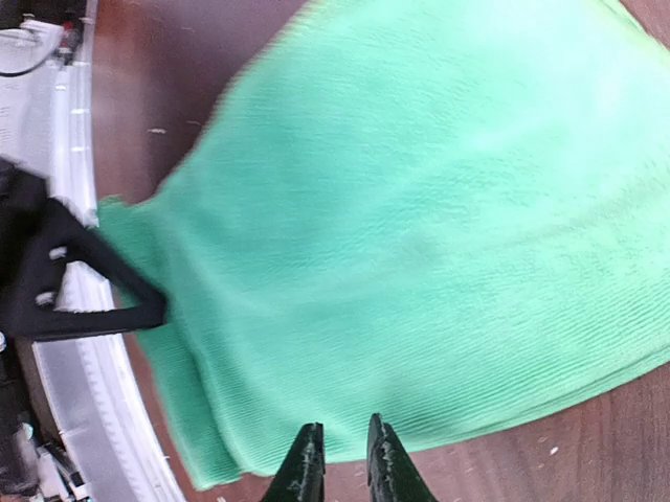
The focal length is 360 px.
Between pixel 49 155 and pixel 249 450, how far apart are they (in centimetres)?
47.2

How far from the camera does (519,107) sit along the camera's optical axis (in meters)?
0.094

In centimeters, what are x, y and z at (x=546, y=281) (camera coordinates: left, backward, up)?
(-6.0, -9.0, -1.0)

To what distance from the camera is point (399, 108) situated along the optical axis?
0.111 metres

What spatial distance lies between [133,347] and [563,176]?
11.17 inches

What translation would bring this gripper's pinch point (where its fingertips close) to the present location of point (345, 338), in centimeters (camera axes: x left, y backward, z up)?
(0.0, -3.0, 2.3)

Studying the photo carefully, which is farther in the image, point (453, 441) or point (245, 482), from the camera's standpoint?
point (245, 482)

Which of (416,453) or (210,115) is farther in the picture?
(210,115)

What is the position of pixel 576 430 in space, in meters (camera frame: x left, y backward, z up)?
(-0.078, -0.089, -0.060)

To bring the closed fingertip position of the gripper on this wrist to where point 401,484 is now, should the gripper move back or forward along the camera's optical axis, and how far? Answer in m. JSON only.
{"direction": "back", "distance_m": 0.031}

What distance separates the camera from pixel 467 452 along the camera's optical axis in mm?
110

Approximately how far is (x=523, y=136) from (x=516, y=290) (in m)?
0.046

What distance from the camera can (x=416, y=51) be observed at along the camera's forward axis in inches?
4.23

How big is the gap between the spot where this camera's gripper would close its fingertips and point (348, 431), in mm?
30

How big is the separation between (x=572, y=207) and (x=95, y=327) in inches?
7.35

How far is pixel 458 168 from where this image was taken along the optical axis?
0.334 feet

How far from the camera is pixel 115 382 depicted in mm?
262

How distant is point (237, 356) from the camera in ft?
0.473

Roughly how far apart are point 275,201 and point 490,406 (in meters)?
0.106

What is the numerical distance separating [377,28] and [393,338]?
110 mm

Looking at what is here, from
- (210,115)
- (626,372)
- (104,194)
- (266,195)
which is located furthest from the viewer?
(104,194)

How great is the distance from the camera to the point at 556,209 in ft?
0.293

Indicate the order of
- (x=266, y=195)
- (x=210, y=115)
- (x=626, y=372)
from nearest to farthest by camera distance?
(x=626, y=372) < (x=266, y=195) < (x=210, y=115)

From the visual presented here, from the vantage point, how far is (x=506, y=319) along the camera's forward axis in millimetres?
96

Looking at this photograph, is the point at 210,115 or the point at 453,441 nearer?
the point at 453,441

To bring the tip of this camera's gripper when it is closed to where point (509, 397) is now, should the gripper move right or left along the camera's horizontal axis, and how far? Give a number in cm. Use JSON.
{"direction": "right", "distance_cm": 5.0}

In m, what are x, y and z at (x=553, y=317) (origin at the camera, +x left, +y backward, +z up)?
(-0.062, -0.089, -0.020)
